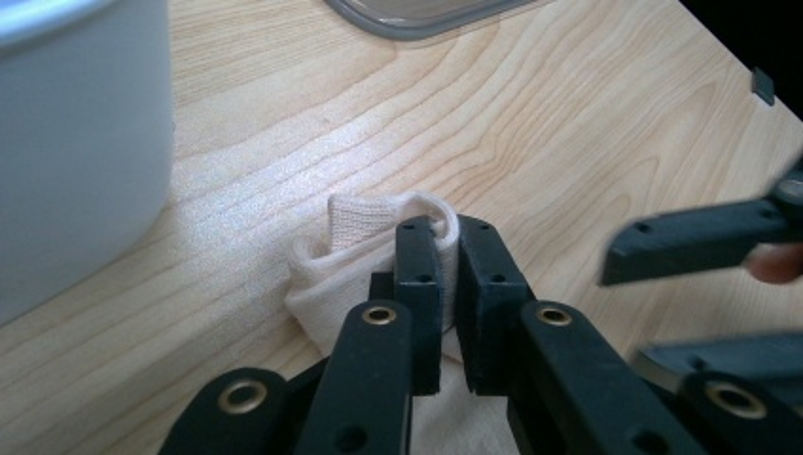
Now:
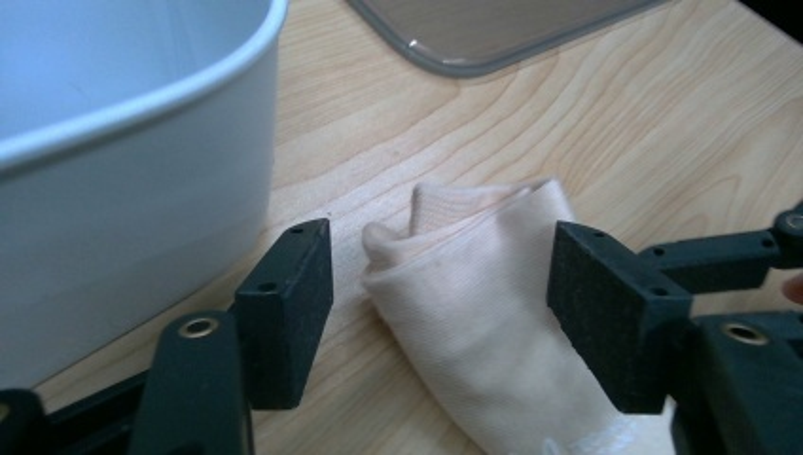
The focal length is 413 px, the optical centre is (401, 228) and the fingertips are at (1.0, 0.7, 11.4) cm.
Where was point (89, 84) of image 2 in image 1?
out of view
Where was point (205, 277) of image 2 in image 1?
[100, 263]
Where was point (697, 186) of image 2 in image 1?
[623, 166]
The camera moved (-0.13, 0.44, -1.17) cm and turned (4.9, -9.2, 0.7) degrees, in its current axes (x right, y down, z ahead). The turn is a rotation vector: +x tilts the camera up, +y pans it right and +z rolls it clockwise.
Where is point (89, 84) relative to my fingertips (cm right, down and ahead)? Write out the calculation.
Same point in image 1: out of view, so can't triangulate
Estimated depth ≈ 12.6 cm
Right of the camera = (x − centre x) × depth ÷ focal length = (89 − 401) × 12.6 ÷ 413 = -9.5 cm
Down from the camera = (y − centre y) × depth ÷ focal length = (84 − 228) × 12.6 ÷ 413 = -4.4 cm
Offset = (right, down, depth) − fingertips = (-9.5, -4.4, 12.6) − (1.0, 0.7, 11.4) = (-10.5, -5.1, 1.2) cm
Would closing now pinch that exact spot? no
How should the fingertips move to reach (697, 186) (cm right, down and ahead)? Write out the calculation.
Same point in image 1: (623, 166)
Lens distortion: small, but the point shifts too little to triangulate reliably
Estimated depth ≈ 21.0 cm
Right of the camera ≈ 15.2 cm
Down from the camera ≈ -2.1 cm
Offset = (right, down, depth) − fingertips = (15.2, -2.1, 21.0) − (1.0, 0.7, 11.4) = (14.2, -2.8, 9.6) cm
Would closing now pinch that exact spot? no
